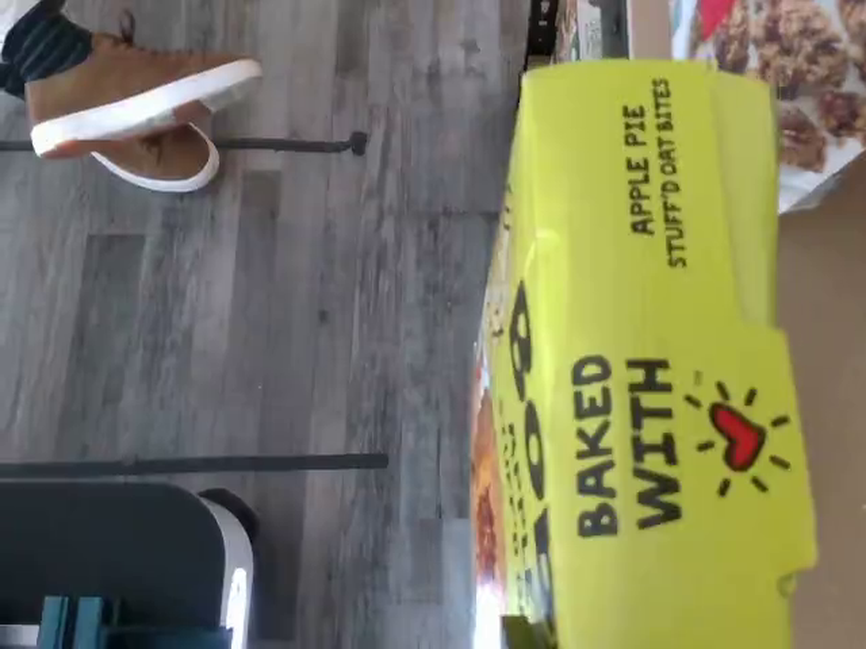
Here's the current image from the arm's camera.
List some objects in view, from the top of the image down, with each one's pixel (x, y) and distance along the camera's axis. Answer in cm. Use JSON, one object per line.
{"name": "granola bag", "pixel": [811, 53], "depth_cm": 25.6}
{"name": "brown shoe", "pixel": [122, 91], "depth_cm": 103.2}
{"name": "brown shoe", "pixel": [180, 160], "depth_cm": 114.5}

